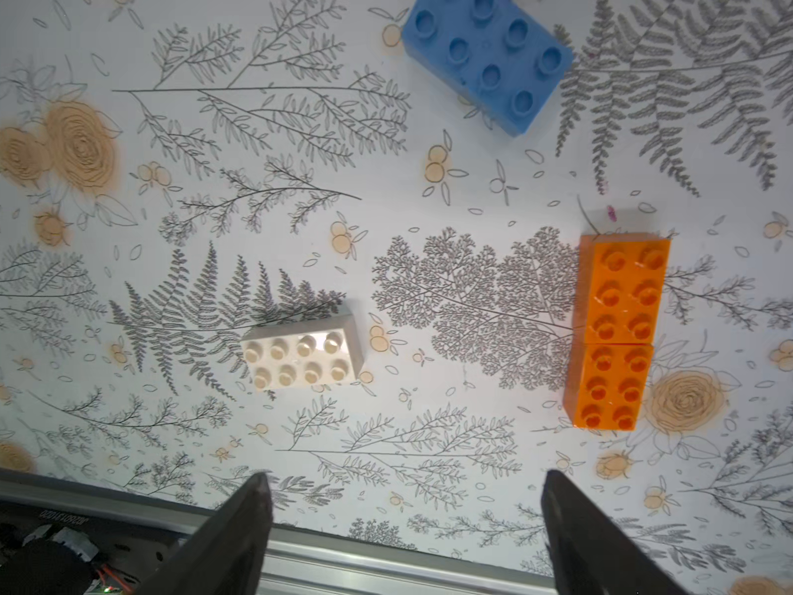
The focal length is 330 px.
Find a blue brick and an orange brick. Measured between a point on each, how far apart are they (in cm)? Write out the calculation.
Blue brick: at (491, 52), depth ≈ 13.3 cm
Orange brick: at (607, 377), depth ≈ 17.0 cm
Gap in the image plane ≈ 14.6 cm
Depth gap = 17.0 - 13.3 = 3.7 cm
Straight-line distance = sqrt(gap in the image plane^2 + depth gap^2) = sqrt(14.6^2 + 3.7^2) = 15.1 cm
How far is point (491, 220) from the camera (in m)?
0.171
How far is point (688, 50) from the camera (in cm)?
14.0
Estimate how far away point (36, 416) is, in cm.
25.4
